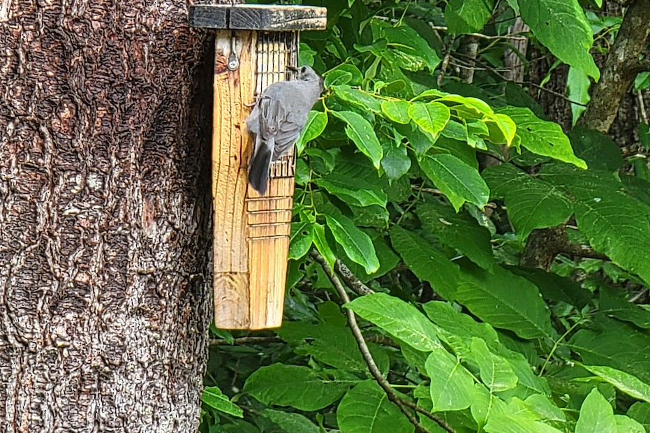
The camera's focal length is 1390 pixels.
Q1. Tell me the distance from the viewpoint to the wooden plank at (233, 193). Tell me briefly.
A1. Maybe 1.88 meters.

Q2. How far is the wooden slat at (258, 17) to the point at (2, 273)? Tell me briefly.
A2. Straight line: 0.49 meters.

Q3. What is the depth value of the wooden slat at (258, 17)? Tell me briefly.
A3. Maybe 1.79 meters.

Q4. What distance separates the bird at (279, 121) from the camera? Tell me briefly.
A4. Depth: 1.83 meters.

